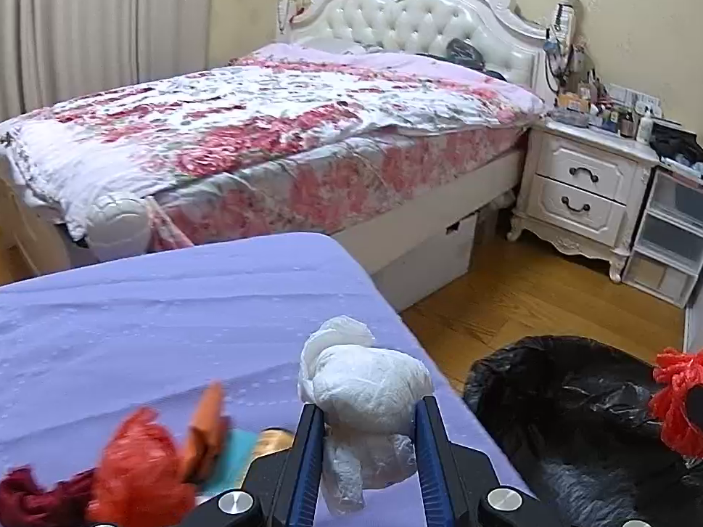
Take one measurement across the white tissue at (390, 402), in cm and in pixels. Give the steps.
True size ~ 2.8 cm
Endpoints: (325, 418), (429, 394)
Apparent size = sqrt((429 - 325)**2 + (418 - 394)**2) = 107 px
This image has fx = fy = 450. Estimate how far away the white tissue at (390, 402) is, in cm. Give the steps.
Distance = focal length * true size / apparent size = 450 * 2.8 / 107 = 11.8 cm
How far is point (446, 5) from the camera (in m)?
1.846
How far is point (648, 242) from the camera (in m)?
1.539
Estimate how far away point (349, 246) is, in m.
0.994
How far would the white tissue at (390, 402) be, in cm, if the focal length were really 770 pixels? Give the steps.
Distance = focal length * true size / apparent size = 770 * 2.8 / 107 = 20.1 cm
